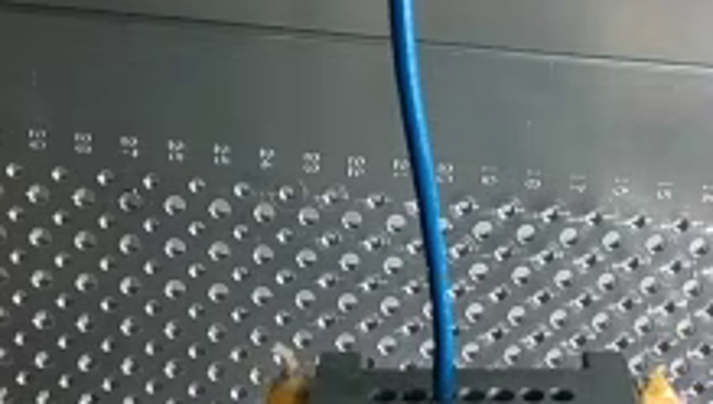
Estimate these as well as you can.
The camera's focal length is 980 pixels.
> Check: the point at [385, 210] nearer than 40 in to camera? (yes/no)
yes
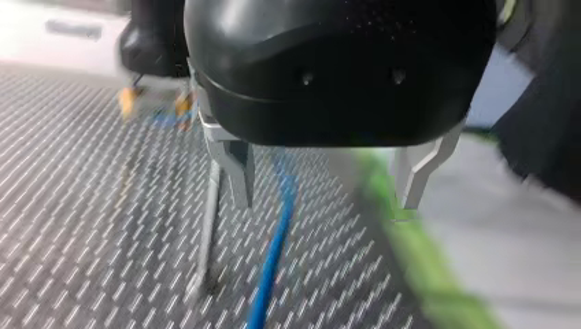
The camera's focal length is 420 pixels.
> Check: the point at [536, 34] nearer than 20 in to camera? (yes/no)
no
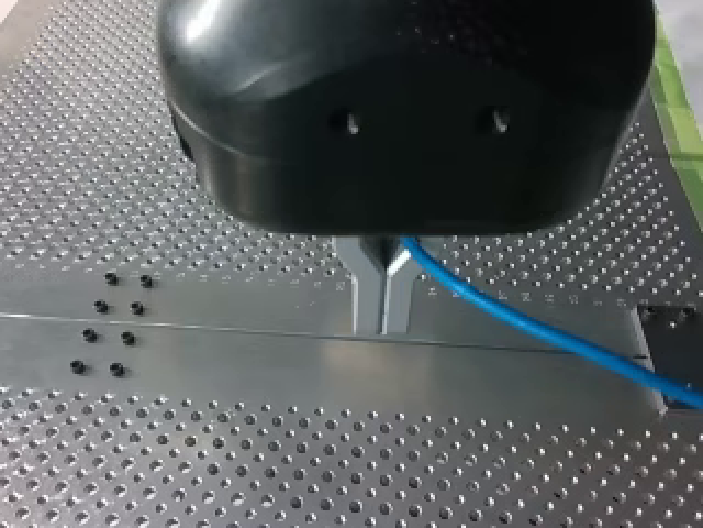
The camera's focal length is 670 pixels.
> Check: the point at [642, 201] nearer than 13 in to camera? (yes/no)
no
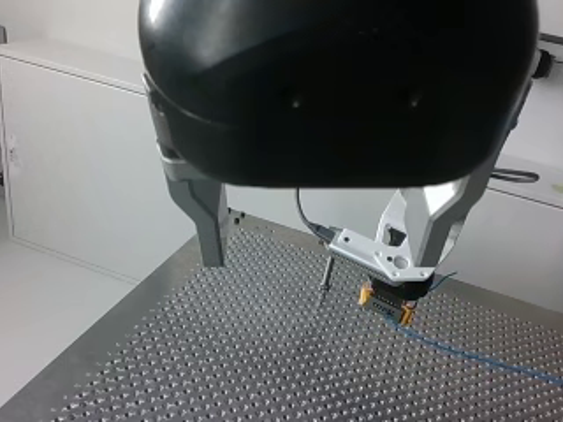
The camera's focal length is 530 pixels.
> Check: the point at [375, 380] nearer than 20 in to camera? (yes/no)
no
